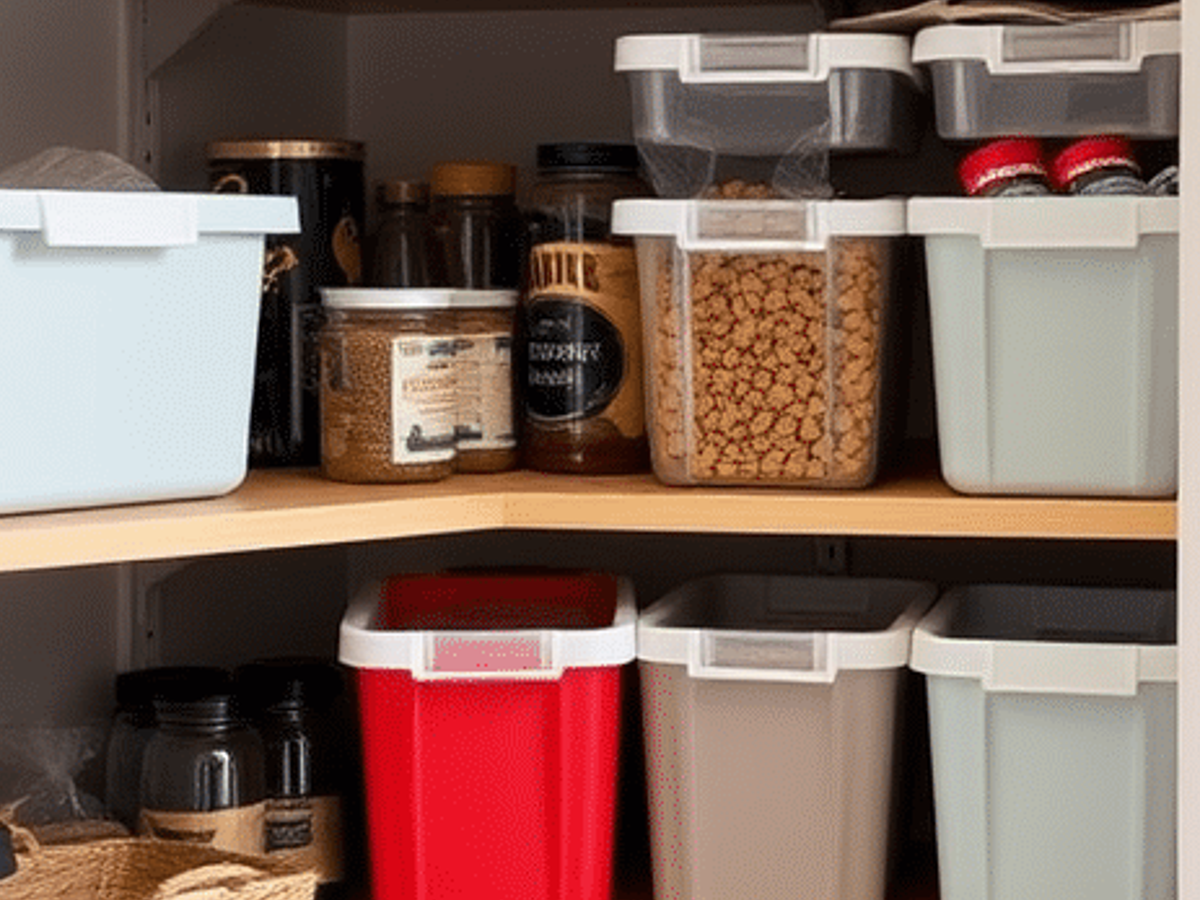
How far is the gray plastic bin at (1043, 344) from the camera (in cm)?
223.4
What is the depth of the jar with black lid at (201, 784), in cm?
240.6
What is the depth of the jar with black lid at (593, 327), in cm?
241.8
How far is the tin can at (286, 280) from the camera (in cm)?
246.5
